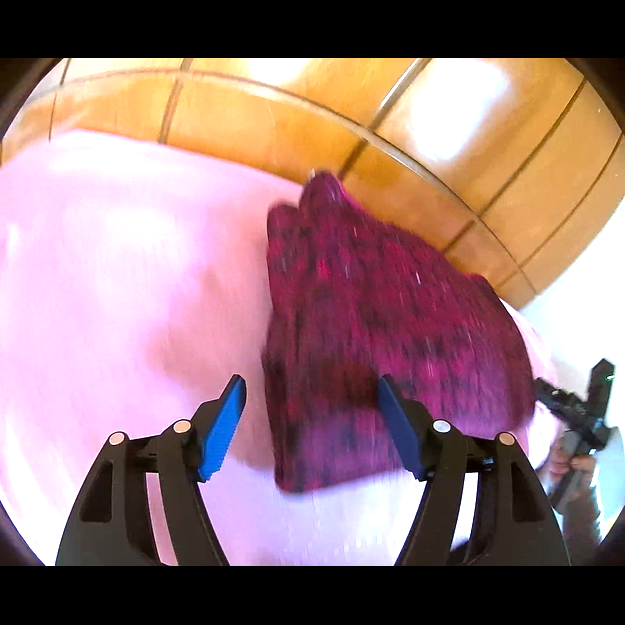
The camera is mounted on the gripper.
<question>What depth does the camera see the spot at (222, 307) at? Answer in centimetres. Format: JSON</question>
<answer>{"result_cm": 15.5}</answer>
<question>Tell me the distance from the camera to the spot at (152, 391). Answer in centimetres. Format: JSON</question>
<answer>{"result_cm": 10.1}</answer>
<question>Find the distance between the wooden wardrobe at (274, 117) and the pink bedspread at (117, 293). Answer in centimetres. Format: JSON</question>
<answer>{"result_cm": 39.4}</answer>
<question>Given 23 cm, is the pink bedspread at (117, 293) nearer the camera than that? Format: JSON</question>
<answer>{"result": true}</answer>
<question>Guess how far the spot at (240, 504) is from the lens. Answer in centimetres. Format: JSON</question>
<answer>{"result_cm": 8.8}</answer>
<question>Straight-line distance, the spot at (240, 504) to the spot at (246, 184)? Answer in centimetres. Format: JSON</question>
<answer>{"result_cm": 33.4}</answer>
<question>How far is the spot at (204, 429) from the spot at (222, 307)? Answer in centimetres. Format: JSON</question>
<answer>{"result_cm": 10.0}</answer>
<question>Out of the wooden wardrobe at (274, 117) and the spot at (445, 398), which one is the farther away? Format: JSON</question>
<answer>{"result": "wooden wardrobe at (274, 117)"}</answer>
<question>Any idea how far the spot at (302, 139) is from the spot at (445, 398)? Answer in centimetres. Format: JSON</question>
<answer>{"result_cm": 45.2}</answer>
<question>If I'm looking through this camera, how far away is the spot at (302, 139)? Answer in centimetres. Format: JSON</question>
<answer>{"result_cm": 35.6}</answer>
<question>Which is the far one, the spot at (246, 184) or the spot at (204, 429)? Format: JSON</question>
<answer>{"result": "spot at (246, 184)"}</answer>
